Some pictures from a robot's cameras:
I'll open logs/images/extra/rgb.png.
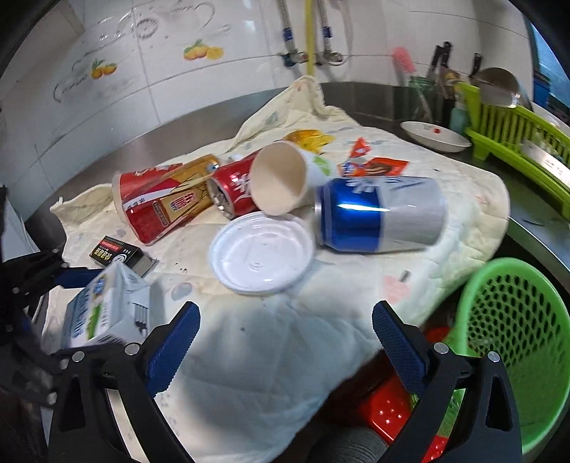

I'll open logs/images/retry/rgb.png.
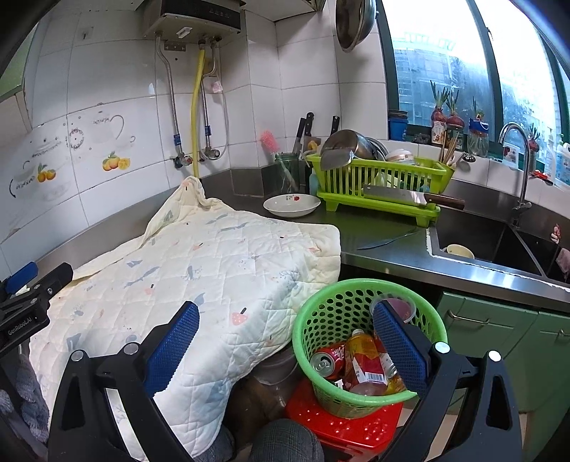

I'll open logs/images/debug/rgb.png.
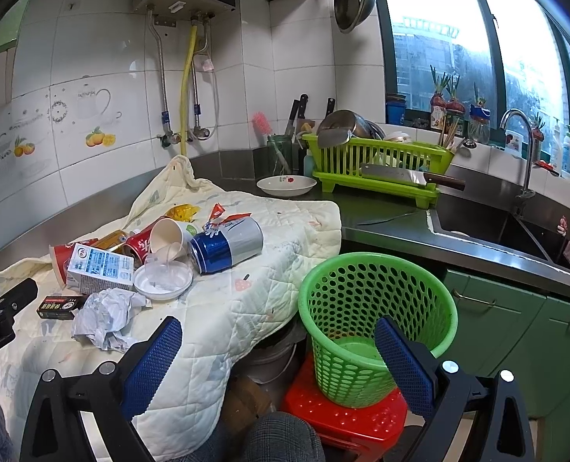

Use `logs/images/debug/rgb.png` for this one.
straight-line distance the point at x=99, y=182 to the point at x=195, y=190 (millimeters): 335
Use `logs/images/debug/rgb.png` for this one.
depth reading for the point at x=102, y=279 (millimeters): 257
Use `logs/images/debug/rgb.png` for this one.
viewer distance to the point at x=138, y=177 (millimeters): 638
